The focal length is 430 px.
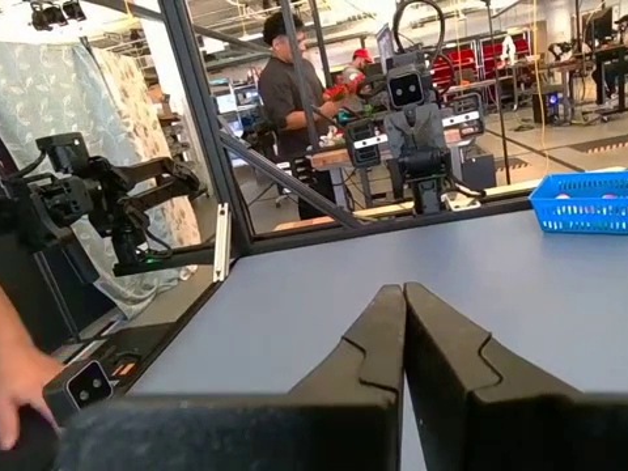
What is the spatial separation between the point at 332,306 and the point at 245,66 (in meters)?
3.970

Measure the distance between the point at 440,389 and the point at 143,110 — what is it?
3932 mm

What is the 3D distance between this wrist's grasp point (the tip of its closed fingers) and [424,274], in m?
0.476

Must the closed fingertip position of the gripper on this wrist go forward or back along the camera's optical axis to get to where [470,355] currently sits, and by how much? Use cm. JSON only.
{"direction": "back", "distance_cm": 4.1}

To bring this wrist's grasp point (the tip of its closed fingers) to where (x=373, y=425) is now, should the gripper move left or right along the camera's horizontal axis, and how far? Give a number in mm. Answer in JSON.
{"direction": "left", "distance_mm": 17}

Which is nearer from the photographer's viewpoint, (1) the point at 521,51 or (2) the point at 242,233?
(2) the point at 242,233

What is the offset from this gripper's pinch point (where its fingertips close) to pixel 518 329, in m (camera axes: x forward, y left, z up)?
(0.291, -0.180, -0.073)

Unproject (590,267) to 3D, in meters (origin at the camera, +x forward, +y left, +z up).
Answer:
(0.471, -0.328, -0.038)

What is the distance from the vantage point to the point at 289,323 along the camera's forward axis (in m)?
0.528

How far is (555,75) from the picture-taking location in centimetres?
408.6

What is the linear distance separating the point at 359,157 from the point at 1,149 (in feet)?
8.639

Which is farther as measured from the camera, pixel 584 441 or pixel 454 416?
pixel 454 416

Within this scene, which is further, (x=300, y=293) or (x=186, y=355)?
(x=300, y=293)

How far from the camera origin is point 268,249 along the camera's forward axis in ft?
2.698

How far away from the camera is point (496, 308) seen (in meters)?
0.443

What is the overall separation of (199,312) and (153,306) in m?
2.741

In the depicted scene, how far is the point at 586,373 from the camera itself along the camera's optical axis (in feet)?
1.056

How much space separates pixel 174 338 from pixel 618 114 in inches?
214.93

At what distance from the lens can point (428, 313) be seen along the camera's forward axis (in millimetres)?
85

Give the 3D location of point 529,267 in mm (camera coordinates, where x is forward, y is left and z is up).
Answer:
(508, -270, -40)

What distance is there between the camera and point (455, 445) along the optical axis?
0.214 ft

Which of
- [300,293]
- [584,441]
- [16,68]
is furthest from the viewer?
[16,68]

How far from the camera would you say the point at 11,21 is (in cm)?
282.7

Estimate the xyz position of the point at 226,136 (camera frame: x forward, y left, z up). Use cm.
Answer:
(76.7, 15.0, 17.4)

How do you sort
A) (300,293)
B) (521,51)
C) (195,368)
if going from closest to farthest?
(195,368) < (300,293) < (521,51)

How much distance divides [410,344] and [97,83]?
3508 mm

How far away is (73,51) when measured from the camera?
3.004 m
